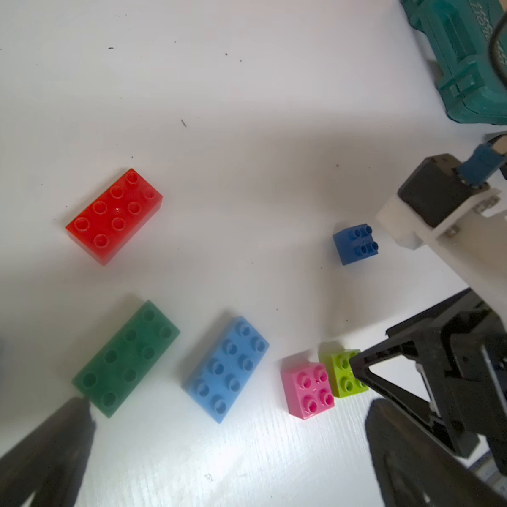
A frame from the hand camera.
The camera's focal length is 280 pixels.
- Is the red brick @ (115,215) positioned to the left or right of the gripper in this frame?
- left
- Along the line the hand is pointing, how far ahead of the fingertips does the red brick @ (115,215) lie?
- 5.1 inches
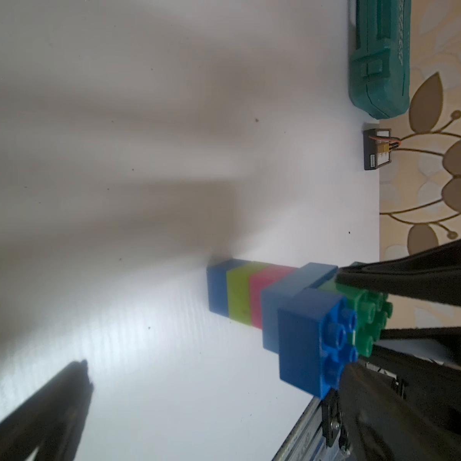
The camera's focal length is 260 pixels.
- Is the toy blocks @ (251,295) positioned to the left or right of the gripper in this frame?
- right
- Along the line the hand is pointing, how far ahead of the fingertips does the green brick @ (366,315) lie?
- 1.3 inches
